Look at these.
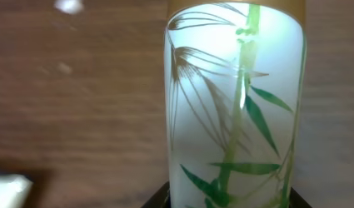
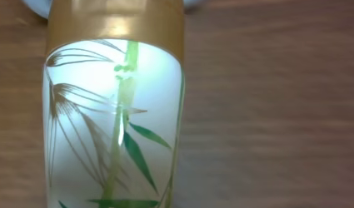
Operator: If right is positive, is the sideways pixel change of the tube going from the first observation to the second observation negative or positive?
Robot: negative
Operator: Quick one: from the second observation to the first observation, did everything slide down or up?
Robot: up
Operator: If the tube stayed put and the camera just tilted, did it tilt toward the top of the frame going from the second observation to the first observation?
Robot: no
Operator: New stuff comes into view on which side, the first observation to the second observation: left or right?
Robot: right
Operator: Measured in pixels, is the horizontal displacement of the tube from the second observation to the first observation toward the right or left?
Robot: right
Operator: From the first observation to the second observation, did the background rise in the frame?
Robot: no
